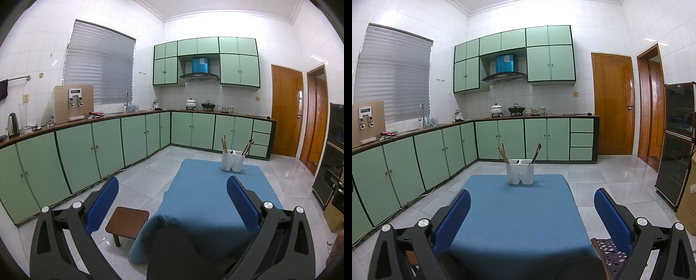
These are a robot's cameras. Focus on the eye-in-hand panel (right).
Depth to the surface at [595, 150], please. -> Roughly 2.31 m
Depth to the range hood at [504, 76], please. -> Roughly 2.51 m
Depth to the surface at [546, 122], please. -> Roughly 2.42 m
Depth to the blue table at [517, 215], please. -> Roughly 0.56 m
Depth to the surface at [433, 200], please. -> Roughly 1.45 m
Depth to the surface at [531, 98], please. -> Roughly 2.93 m
